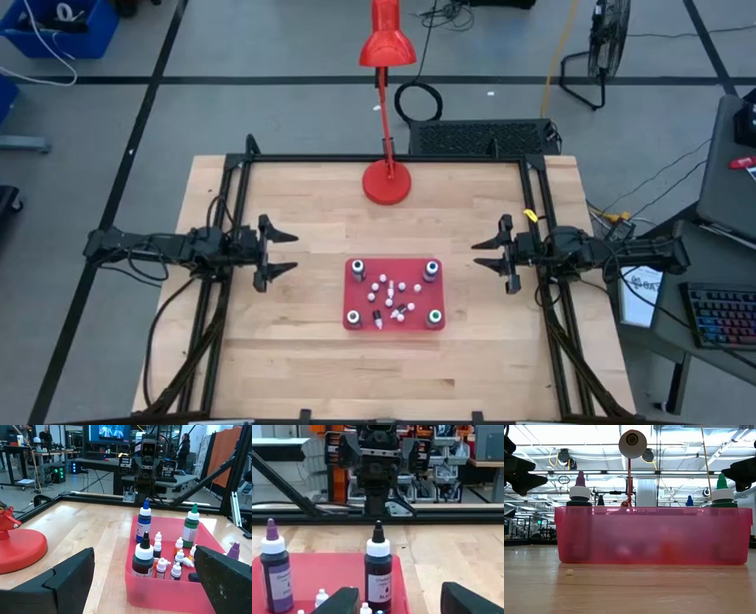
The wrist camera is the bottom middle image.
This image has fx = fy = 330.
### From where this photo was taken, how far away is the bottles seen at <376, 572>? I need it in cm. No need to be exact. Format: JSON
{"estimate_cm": 39}

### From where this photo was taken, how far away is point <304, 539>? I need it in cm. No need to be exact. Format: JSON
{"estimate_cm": 66}

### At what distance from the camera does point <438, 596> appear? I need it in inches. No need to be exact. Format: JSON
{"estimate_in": 18}

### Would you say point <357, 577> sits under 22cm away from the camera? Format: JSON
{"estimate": false}

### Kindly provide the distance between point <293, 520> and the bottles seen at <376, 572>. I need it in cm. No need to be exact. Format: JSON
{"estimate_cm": 41}

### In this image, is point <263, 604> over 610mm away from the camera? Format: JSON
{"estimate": false}

